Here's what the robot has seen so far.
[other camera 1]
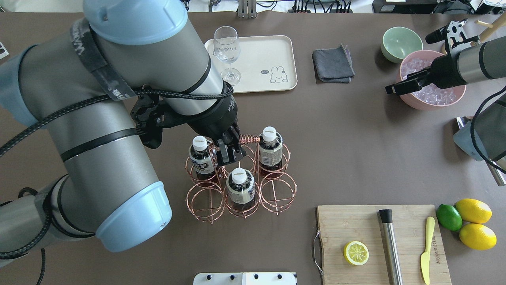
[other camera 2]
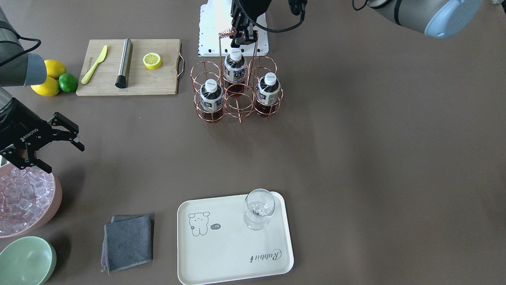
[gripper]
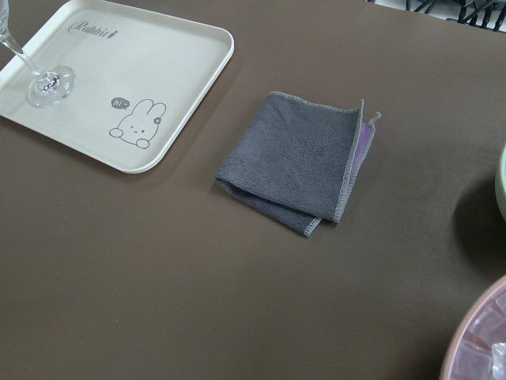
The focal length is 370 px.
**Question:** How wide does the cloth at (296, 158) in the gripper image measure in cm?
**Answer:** 12.3

